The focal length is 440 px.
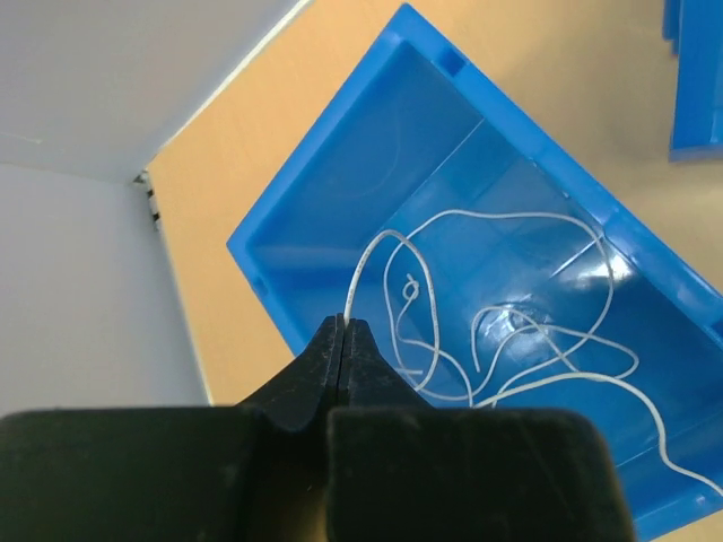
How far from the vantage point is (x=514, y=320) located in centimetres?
26.4

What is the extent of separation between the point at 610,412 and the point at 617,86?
177 millimetres

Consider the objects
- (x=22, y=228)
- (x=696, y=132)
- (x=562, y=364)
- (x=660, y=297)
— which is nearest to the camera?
(x=696, y=132)

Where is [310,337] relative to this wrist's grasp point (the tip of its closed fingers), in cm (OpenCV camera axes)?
(-2.1, 1.4, 7.3)

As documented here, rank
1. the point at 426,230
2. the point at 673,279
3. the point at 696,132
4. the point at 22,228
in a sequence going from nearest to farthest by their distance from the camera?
the point at 673,279 < the point at 696,132 < the point at 426,230 < the point at 22,228

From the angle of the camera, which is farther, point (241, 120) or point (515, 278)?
point (241, 120)

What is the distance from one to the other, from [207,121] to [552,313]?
0.356 m

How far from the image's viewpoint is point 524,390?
26.0 cm

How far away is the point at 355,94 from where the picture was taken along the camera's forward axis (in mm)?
197

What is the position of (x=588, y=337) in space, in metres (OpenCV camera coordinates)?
(0.122, 0.033, 0.240)

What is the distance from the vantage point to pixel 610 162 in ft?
0.784

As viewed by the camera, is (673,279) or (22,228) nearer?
(673,279)

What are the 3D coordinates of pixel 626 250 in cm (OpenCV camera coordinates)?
(8.5, -0.9, 14.2)

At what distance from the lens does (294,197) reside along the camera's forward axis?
0.229m

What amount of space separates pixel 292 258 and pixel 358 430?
0.755ft

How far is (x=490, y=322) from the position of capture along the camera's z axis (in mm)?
271

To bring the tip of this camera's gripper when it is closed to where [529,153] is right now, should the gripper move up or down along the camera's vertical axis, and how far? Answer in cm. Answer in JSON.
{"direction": "up", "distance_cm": 6.1}

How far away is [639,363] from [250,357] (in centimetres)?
29.8

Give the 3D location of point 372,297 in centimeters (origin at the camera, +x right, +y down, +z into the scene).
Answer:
(0.5, 1.3, 28.6)

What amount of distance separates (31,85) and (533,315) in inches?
16.38

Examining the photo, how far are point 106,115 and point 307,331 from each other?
1.090ft

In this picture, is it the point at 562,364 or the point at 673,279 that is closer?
the point at 673,279

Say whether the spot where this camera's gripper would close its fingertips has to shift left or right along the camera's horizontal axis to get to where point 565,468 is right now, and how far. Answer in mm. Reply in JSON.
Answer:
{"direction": "right", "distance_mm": 20}

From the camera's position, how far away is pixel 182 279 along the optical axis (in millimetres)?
447

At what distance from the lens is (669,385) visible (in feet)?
0.733

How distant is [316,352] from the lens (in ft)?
0.355

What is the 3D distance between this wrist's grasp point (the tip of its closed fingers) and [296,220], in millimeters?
113
